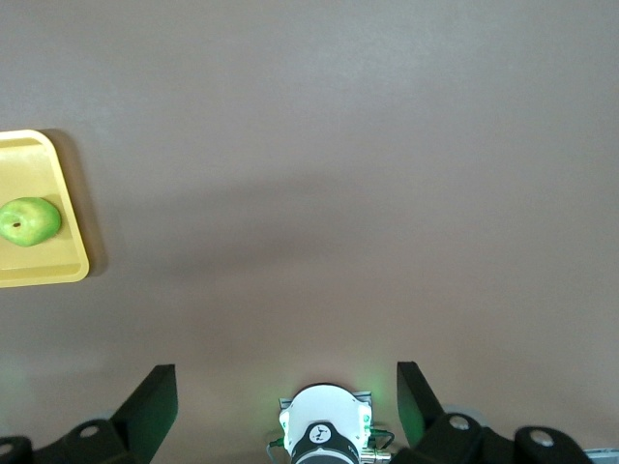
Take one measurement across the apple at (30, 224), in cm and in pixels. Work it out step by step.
Physical size: about 7.8 cm
Opposite edges: (30, 197), (30, 246)
Size in pixels = 246 - 197 = 49 px
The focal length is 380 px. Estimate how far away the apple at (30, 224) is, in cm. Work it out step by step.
Depth = focal length * physical size / size in pixels = 380 * 7.8 / 49 = 60.5 cm
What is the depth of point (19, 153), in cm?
61.9
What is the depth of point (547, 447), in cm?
9.1
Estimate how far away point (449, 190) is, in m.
0.618
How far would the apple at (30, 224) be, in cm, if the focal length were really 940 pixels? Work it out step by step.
Depth = focal length * physical size / size in pixels = 940 * 7.8 / 49 = 149.6 cm
